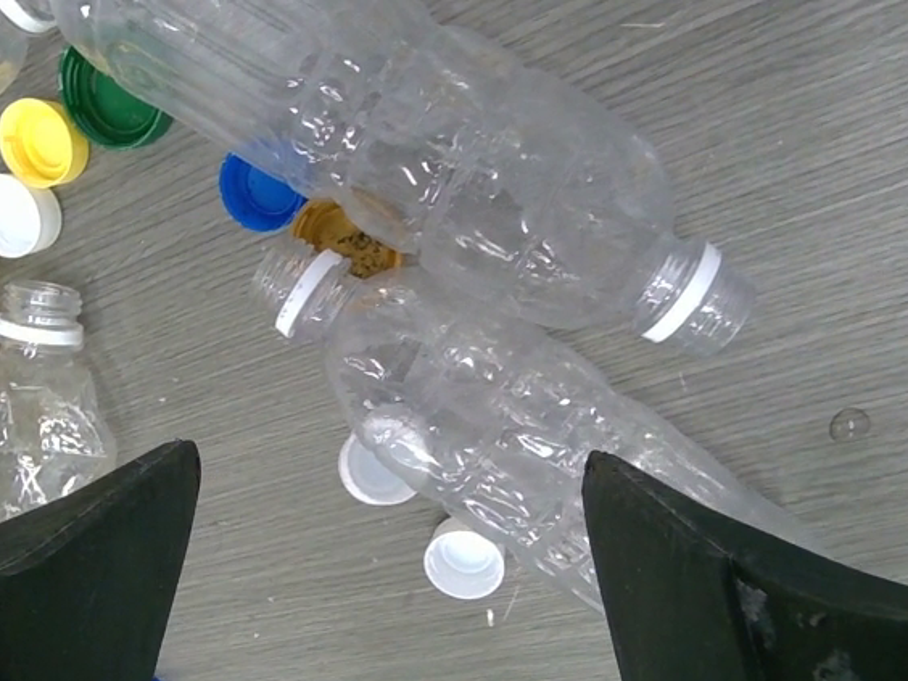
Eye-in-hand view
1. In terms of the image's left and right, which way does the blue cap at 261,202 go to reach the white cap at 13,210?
left
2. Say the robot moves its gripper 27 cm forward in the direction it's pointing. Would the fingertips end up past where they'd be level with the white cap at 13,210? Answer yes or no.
yes
